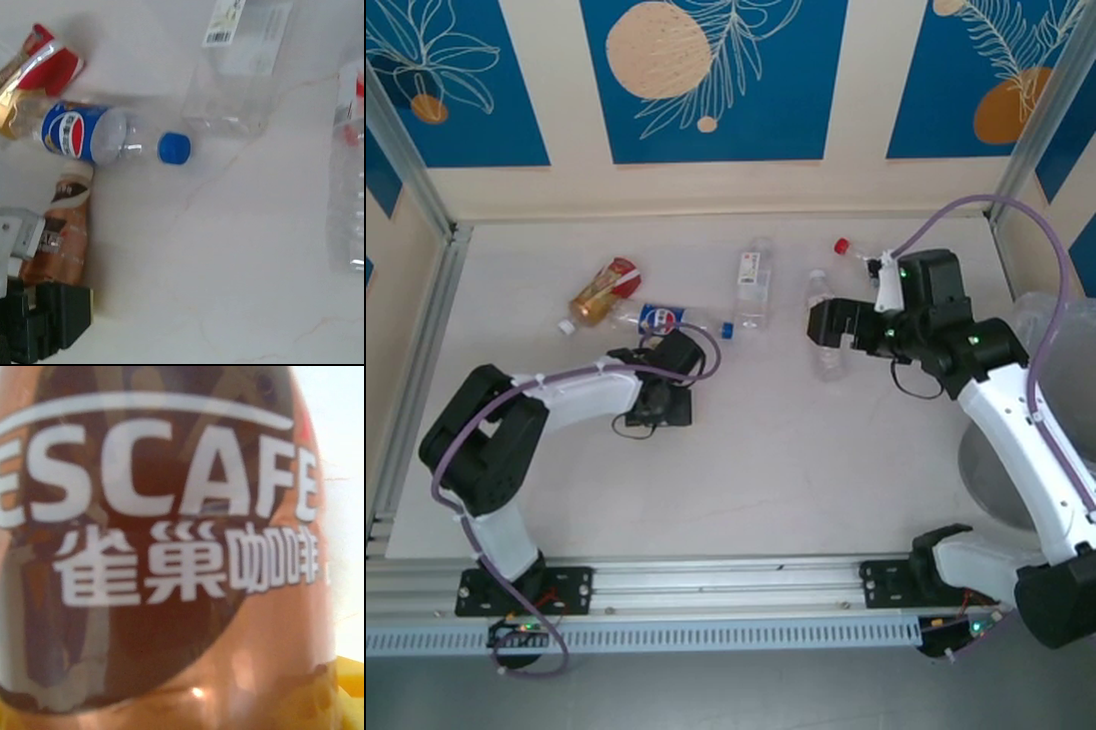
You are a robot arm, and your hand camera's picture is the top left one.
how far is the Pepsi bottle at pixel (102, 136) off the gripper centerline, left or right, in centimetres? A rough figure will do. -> left by 10cm
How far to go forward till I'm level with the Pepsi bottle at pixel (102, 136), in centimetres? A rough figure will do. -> around 32cm
